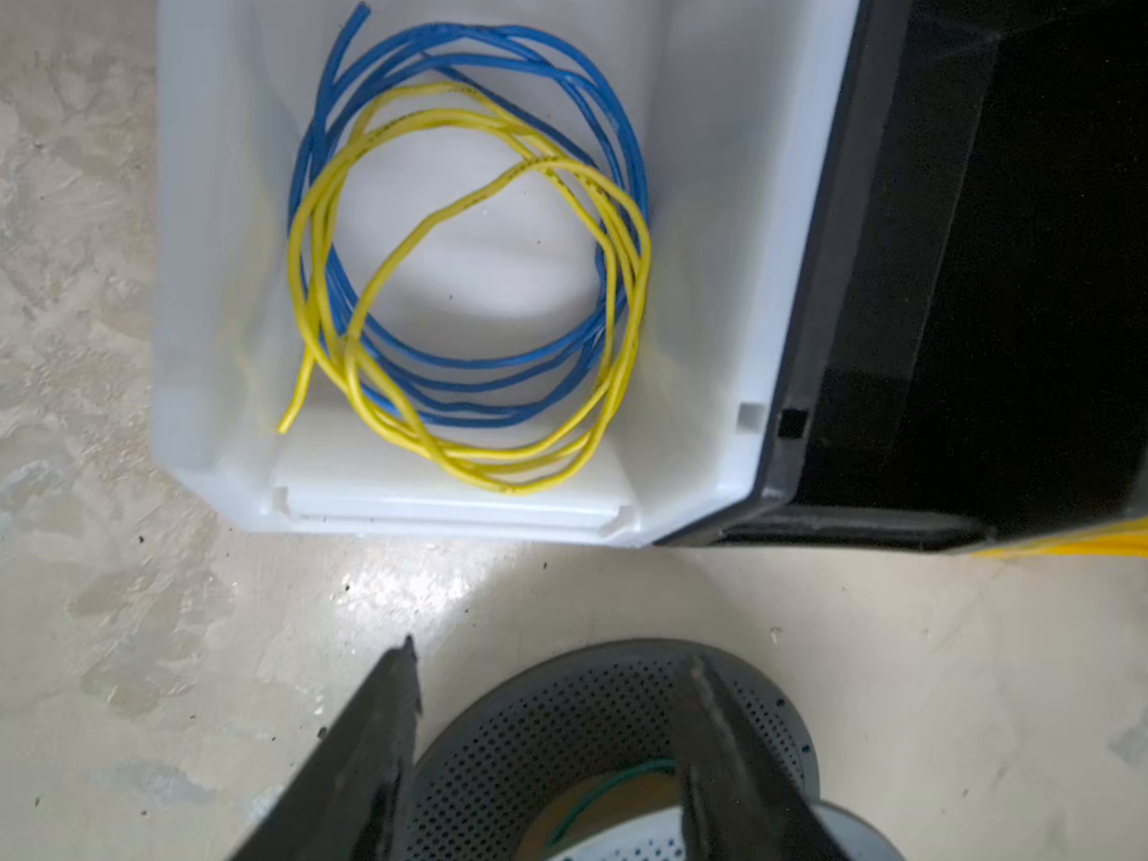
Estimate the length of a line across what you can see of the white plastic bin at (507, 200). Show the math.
Physical size ≈ 12.1 cm
Edge pixels: (160, 194), (813, 206)
Size in the image = √((813 - 160)² + (206 - 194)²) = 653 px
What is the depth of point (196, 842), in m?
0.213
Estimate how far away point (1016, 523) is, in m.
0.180
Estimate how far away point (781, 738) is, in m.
0.248
